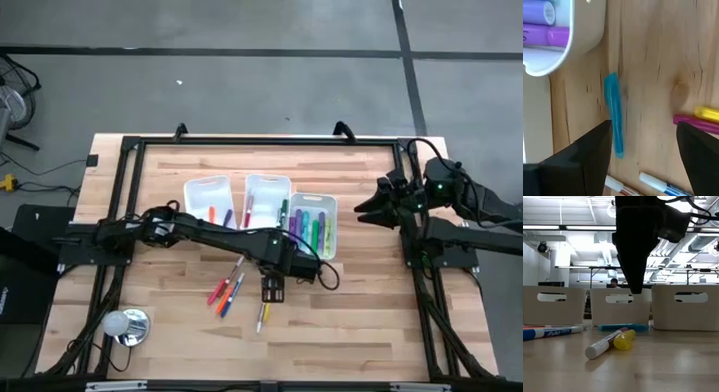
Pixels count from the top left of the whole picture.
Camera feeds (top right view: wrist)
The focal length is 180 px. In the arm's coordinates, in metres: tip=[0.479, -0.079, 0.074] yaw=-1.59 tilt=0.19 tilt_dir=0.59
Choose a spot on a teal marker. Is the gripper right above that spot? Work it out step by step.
Teal marker: at (614, 114)
Where the gripper would land: (649, 107)
Error right in the image: about -0.033 m
Error up in the image: about -0.006 m
Image right, in the arm's axes = (cos(yaw), sin(yaw)) = (cos(-1.59), sin(-1.59)) = (-0.019, -1.000)
Image up, in the arm's axes = (-sin(yaw), cos(yaw)) = (1.000, -0.019)
Move = error right * image right + error up * image up = -0.033 * (-0.019, -1.000) + (-0.006) * (1.000, -0.019) = (-0.005, 0.033) m
Goal = tip + move = (0.479, -0.079) + (-0.005, 0.033) = (0.474, -0.046) m
Length of the move = sqrt((-0.005)^2 + 0.033^2) = 0.033 m
Lined up (within 0.02 m)? 0.033 >= 0.02, so no
